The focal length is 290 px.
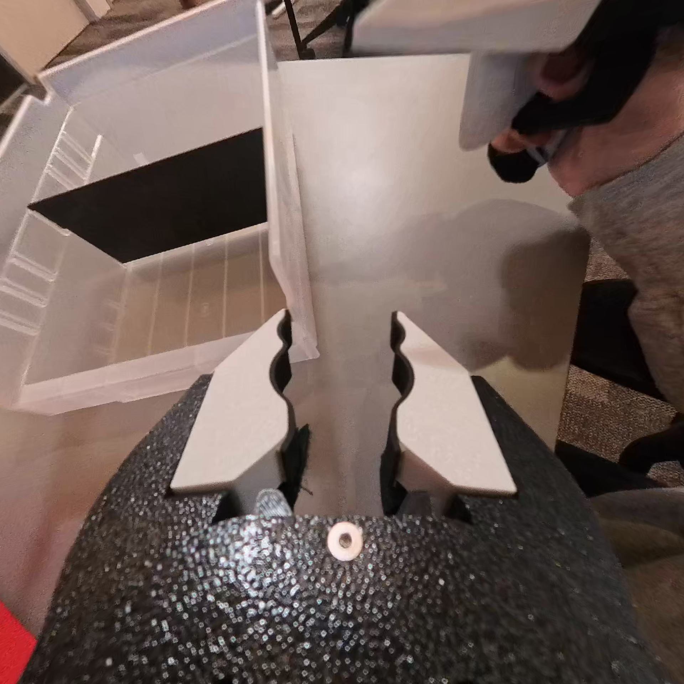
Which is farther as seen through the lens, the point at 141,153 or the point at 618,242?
the point at 141,153

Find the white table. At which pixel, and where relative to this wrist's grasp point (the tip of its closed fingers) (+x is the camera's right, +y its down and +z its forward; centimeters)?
[388,185], offset (4.2, -12.4, 10.4)

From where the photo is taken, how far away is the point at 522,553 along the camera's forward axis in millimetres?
52

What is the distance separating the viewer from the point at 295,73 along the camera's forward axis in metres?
0.358

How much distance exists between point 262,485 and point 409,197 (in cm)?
24.9

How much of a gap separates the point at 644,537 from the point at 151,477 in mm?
295

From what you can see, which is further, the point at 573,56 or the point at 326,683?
the point at 573,56

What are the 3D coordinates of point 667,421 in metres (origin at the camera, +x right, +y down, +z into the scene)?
(0.813, 0.198, 0.717)

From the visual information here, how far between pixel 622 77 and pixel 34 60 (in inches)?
177.53

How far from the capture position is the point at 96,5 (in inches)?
109.93

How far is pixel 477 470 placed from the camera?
6.5cm

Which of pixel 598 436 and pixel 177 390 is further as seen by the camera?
pixel 598 436

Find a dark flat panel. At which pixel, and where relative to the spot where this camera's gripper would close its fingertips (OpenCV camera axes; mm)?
(159, 196), offset (-143, -98, 72)

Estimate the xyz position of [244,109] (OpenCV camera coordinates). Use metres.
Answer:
(-0.100, -0.238, 0.294)

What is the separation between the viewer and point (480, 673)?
0.037 metres

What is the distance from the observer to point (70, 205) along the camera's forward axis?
0.722 ft

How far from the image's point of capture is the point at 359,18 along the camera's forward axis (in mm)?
79

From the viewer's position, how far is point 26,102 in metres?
0.236

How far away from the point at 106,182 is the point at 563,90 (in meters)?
0.274

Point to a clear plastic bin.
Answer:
[155,325]
